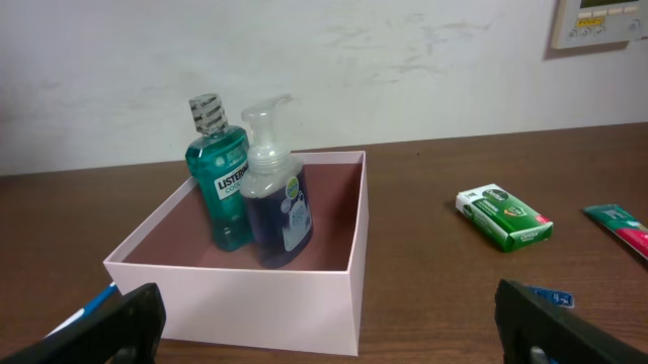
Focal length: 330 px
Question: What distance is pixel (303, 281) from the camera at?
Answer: 21.8 cm

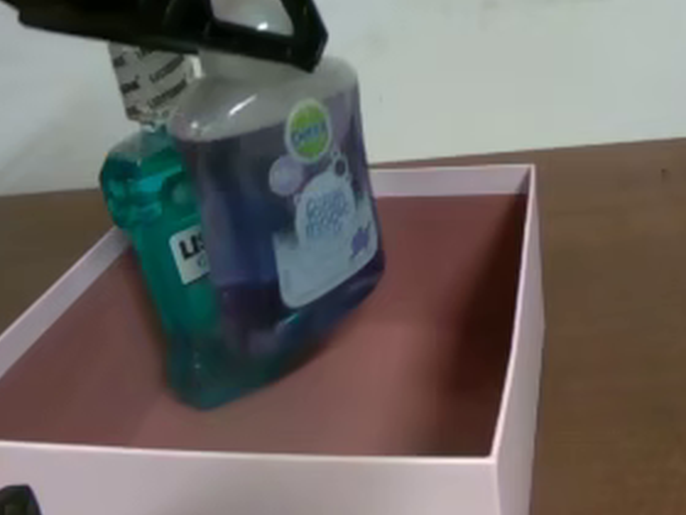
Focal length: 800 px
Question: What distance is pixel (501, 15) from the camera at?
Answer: 57.0 cm

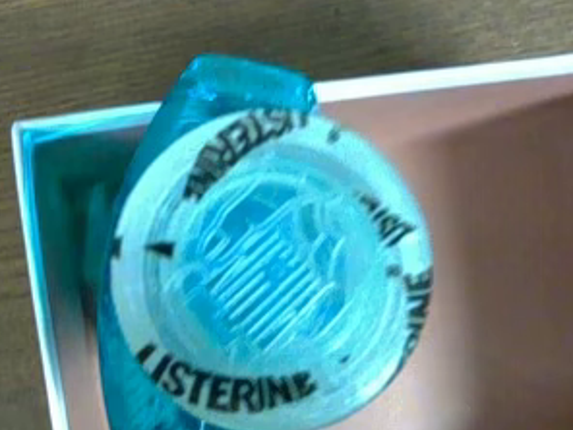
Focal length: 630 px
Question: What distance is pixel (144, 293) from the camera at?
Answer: 8.0 cm

